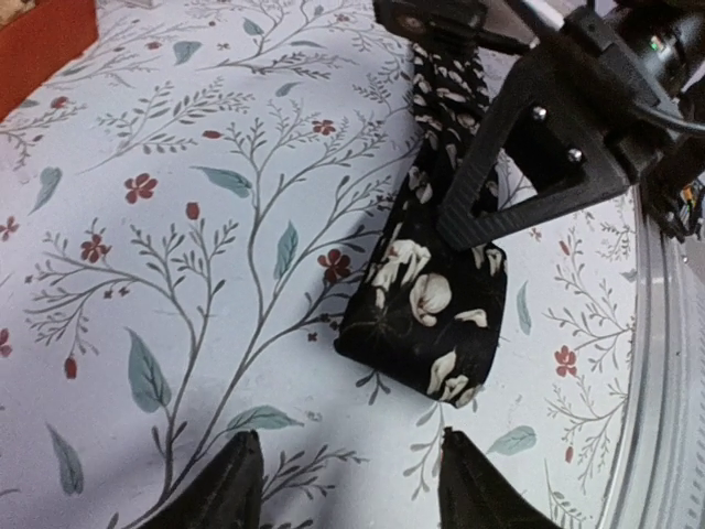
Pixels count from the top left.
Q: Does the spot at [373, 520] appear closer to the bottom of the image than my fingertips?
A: Yes.
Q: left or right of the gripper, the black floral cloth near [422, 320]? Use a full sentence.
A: The black floral cloth near [422, 320] lies to the gripper's right.
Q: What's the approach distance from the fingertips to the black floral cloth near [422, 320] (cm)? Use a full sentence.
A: Looking down the gripper's axis, the fingertips are behind the black floral cloth near [422, 320] by 3.8 centimeters.
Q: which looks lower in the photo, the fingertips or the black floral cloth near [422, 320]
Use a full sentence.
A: In the photo, the fingertips appear lower than the black floral cloth near [422, 320].
